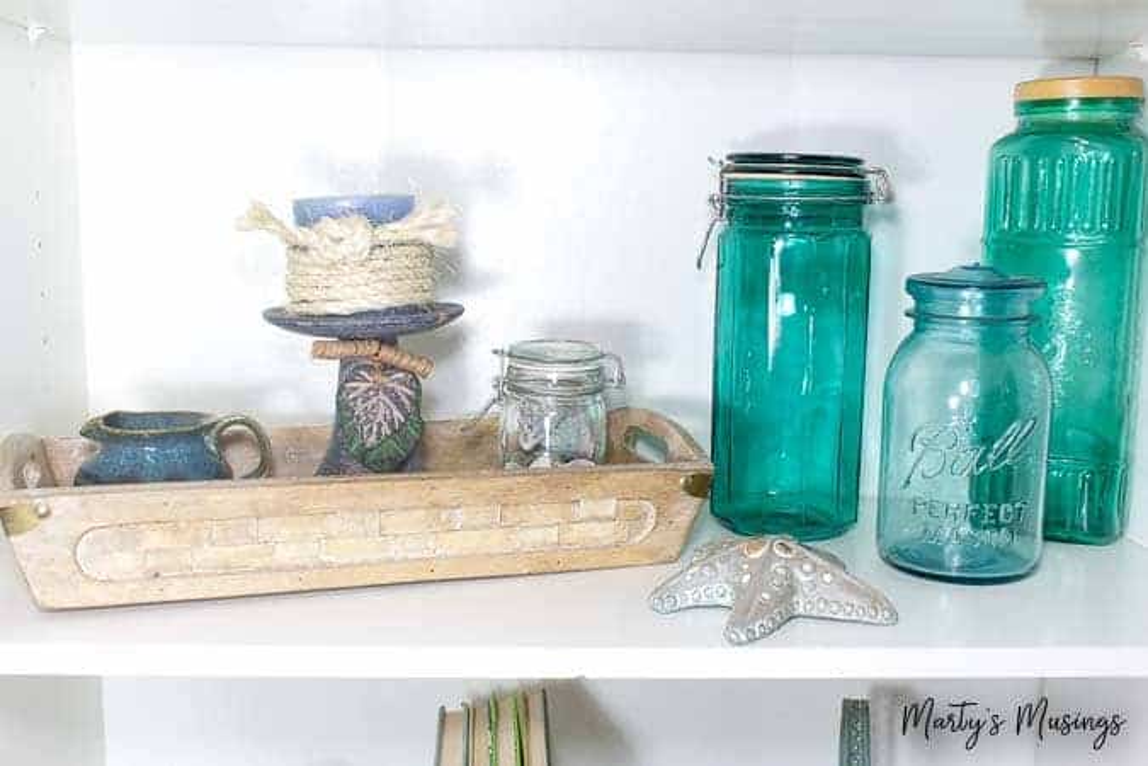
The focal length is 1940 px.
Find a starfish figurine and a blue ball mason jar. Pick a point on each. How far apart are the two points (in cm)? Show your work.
Starfish figurine: pixel (771, 588), depth: about 111.2 cm
Blue ball mason jar: pixel (966, 431), depth: about 119.5 cm
Offset across the image: about 15.6 cm
Depth offset = 119.5 - 111.2 = 8.3 cm
Straight-line distance = sqrt(offset across the image^2 + depth offset^2) = sqrt(15.6^2 + 8.3^2) = 17.7 cm
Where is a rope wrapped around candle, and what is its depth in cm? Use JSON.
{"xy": [361, 257], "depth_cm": 115.5}
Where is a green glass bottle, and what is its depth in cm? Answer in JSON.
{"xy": [791, 342], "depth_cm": 127.3}
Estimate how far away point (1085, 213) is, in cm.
123.1
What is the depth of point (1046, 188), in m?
1.239
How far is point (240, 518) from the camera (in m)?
1.107
